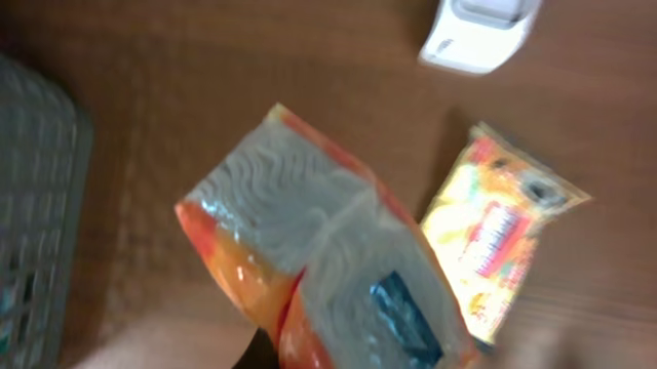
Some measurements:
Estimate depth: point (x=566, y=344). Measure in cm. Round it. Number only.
41

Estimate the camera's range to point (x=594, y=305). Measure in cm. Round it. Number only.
41

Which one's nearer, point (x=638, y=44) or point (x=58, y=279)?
point (x=58, y=279)

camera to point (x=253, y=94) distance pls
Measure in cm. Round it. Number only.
39

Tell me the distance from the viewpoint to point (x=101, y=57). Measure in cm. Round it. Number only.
38

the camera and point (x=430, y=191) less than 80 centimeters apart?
Yep.

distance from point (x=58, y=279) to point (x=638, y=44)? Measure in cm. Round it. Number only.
73

